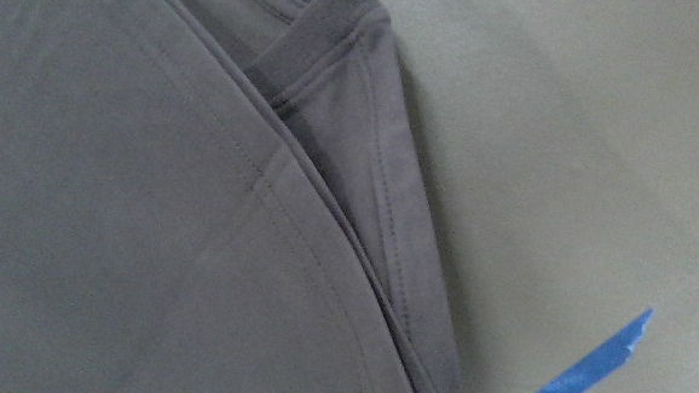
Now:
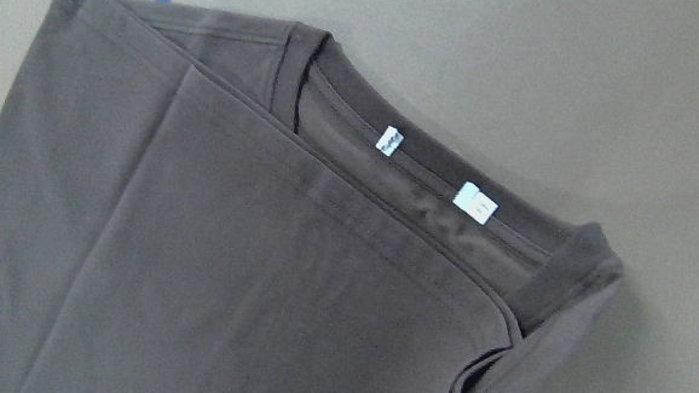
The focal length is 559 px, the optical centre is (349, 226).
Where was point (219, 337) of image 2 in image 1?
out of view
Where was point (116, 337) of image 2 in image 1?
out of view
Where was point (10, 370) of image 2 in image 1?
out of view
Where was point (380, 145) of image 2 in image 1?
out of view
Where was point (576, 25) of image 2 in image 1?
out of view
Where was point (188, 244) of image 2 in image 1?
out of view
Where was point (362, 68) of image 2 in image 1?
out of view
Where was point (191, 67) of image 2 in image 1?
out of view
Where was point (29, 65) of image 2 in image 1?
out of view
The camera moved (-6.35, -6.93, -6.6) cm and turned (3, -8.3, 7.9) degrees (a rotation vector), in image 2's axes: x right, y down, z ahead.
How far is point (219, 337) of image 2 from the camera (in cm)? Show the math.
In image 1: out of view, so can't triangulate
Depth by eye: about 33.0 cm
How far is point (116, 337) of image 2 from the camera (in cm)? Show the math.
In image 1: out of view, so can't triangulate
Depth by eye: about 35.5 cm
